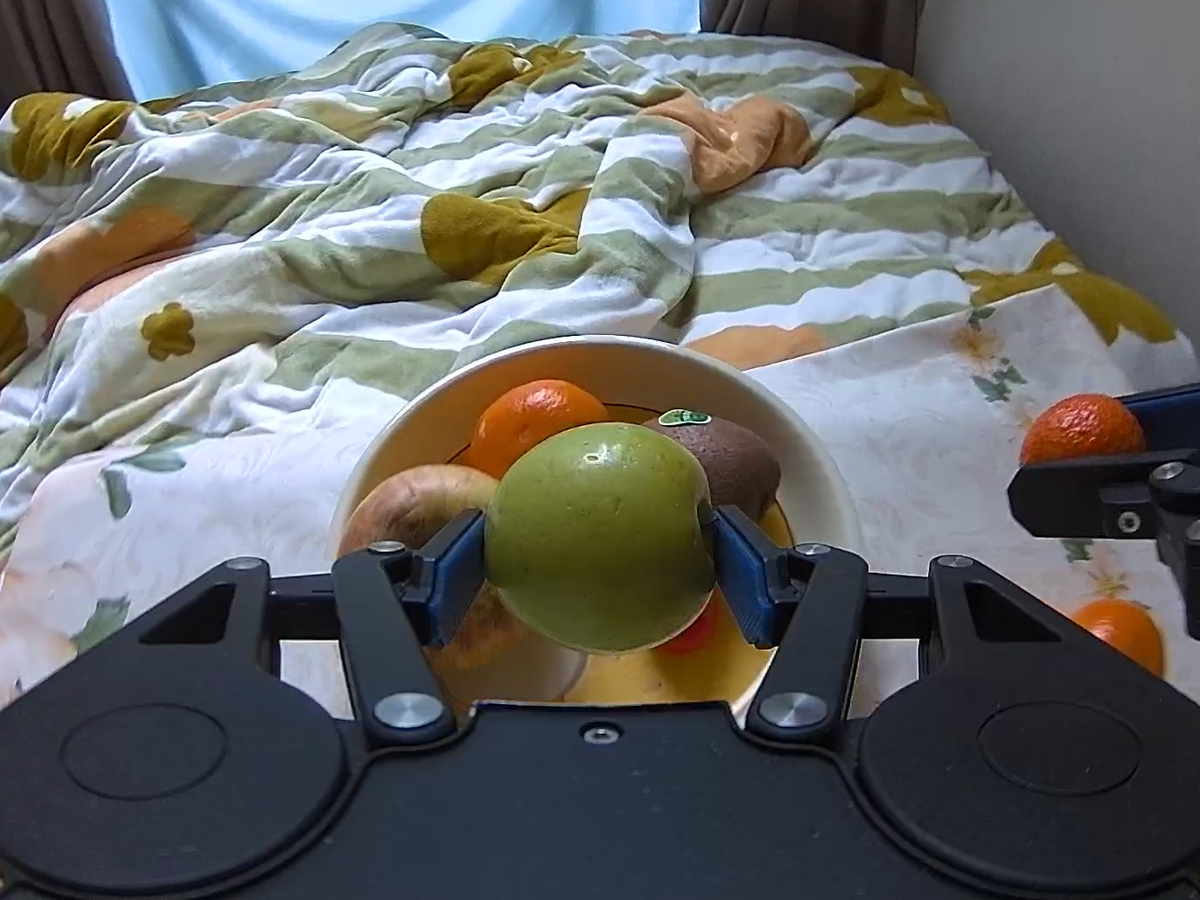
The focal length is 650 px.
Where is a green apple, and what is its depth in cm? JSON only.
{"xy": [598, 526], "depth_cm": 12.0}
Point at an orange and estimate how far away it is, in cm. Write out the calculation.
Position in the image: (540, 408)
Edges: (465, 454), (586, 391)
Apparent size = sqrt((586 - 465)**2 + (454 - 391)**2) = 136 px
Actual size ~ 5.2 cm
Distance = focal length * actual size / apparent size = 650 * 5.2 / 136 = 24.9 cm
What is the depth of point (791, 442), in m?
0.248
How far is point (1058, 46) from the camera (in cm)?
69.4
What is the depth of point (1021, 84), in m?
0.805
